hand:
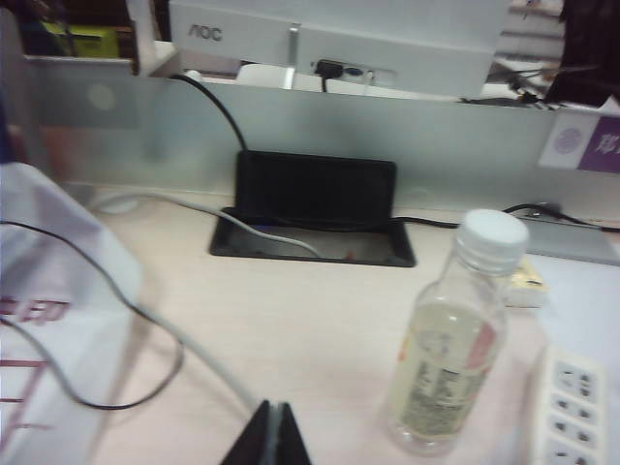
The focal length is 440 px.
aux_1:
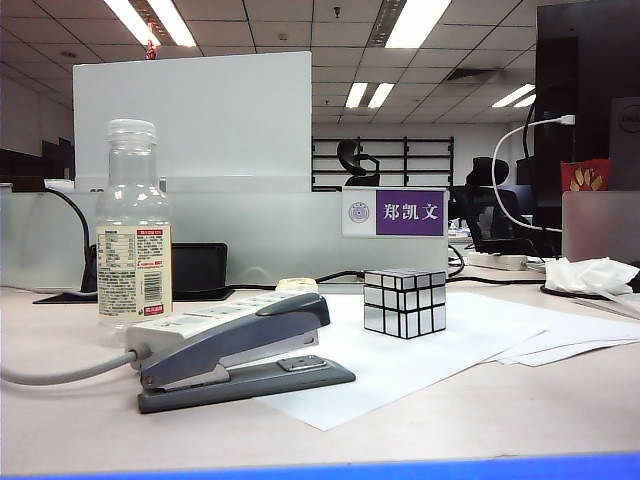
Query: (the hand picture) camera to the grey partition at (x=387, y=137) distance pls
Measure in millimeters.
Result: 616 mm.
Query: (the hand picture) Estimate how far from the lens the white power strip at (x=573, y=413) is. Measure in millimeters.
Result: 354 mm.
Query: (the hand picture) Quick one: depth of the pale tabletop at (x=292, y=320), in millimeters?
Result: 461 mm.
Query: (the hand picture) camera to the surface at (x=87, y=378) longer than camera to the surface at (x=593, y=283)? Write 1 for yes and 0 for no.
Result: 0
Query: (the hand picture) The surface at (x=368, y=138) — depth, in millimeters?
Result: 617 mm.
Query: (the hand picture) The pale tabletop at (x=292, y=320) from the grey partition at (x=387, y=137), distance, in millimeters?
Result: 302 mm.
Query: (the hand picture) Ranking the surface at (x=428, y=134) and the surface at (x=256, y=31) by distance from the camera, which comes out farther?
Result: The surface at (x=256, y=31).
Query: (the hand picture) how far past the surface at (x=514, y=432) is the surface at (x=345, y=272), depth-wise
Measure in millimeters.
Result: 160 mm.
